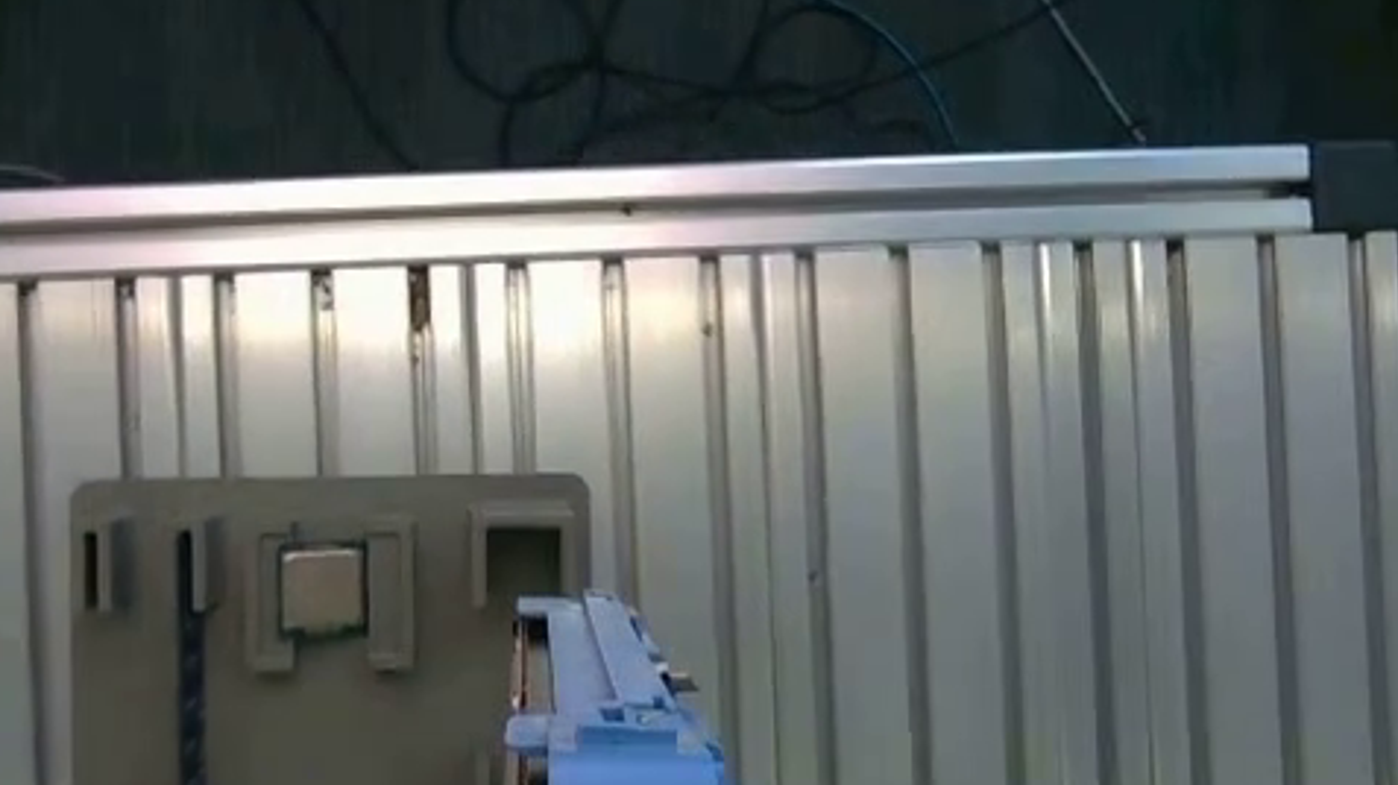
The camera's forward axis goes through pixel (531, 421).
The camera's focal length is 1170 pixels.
What is the camera-relative position of the small silver chip, in centimeters, with the axes x right, y down, z forward? -> (-8.1, 6.5, 45.5)
